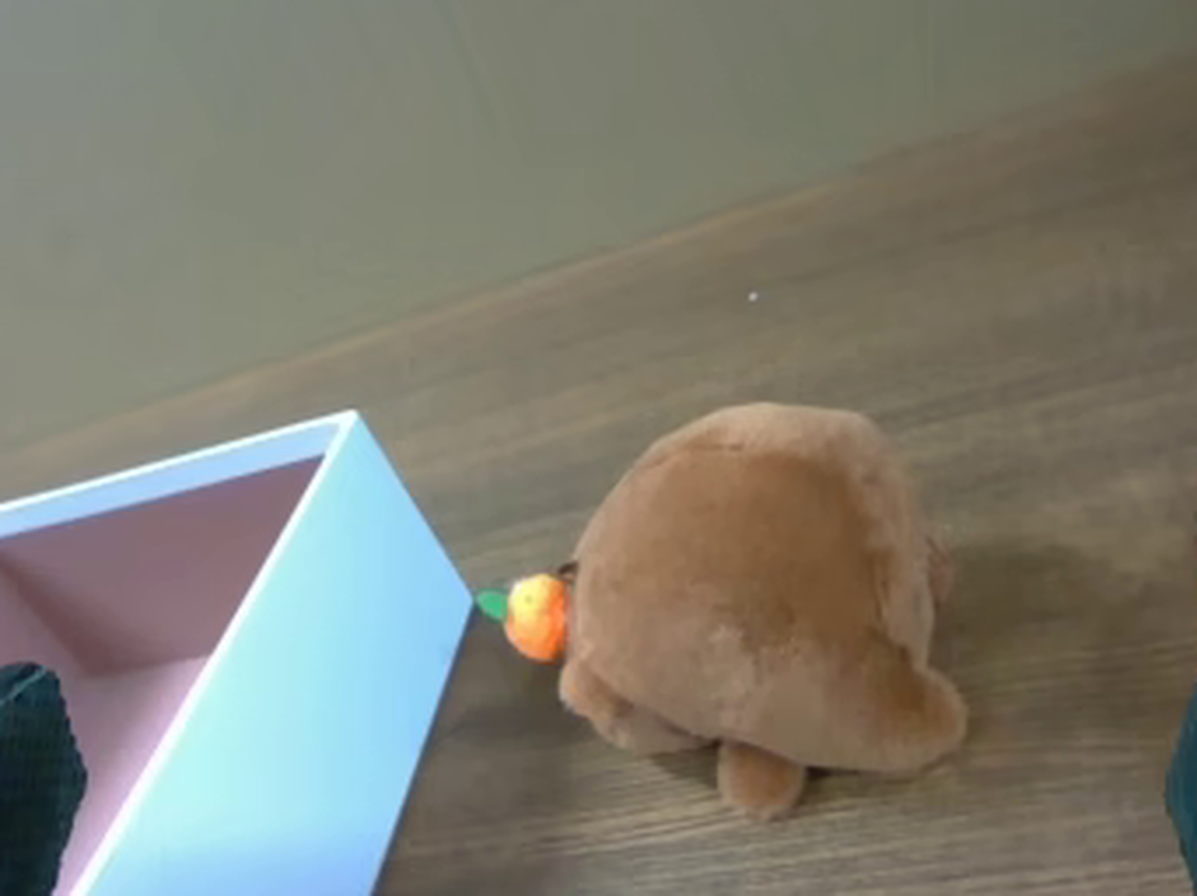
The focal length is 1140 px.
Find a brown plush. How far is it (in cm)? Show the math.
Position in the image: (761, 579)
Edge pixels: (729, 411), (776, 818)
Span in the image = √((776 − 729)² + (818 − 411)²) = 410 px
Actual span ≈ 10.6 cm
Depth = focal length × actual span ÷ span in the image = 1140 × 10.6 ÷ 410 = 29.5 cm
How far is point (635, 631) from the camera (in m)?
0.280
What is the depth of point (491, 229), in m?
0.652
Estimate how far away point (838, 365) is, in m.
0.457
